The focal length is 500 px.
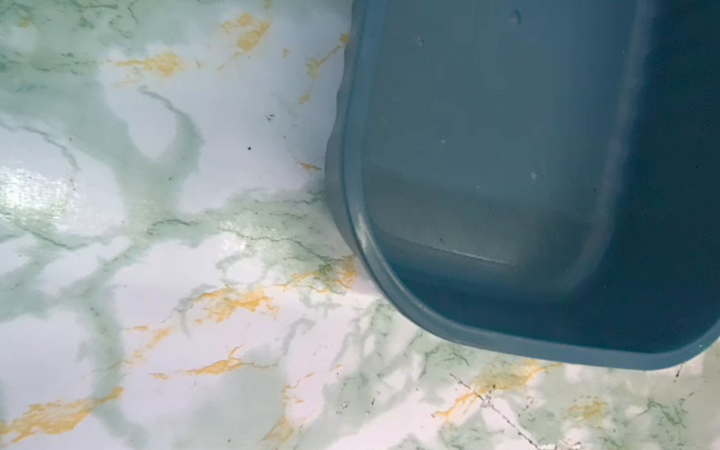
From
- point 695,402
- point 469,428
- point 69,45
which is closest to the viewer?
point 69,45

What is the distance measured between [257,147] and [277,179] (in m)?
0.01

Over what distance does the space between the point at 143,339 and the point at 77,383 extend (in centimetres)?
2.5

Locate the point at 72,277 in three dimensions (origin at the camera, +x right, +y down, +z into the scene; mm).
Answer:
(-97, 17, 169)

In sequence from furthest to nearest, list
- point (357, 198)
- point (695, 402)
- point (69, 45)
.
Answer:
point (695, 402) > point (69, 45) > point (357, 198)

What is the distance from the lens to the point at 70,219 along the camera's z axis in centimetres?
16.9

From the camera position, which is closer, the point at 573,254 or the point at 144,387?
the point at 144,387

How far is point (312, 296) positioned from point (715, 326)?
0.476 ft

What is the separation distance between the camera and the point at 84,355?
17.2cm

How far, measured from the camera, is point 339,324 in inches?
7.93

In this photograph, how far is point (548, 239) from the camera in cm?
22.6

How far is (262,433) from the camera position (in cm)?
19.2

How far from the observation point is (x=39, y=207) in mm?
165

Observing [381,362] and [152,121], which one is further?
[381,362]

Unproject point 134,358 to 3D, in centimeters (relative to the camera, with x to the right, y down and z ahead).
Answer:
(-8.0, 4.4, 17.7)

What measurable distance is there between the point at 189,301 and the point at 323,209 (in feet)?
0.20

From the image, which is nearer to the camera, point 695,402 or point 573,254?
point 573,254

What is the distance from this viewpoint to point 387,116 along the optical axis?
0.20 meters

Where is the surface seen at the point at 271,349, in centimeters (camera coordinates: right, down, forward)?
(-3.4, 4.5, 19.3)

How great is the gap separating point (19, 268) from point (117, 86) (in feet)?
0.21

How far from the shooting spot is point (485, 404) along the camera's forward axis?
0.23 m

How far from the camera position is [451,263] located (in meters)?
0.21
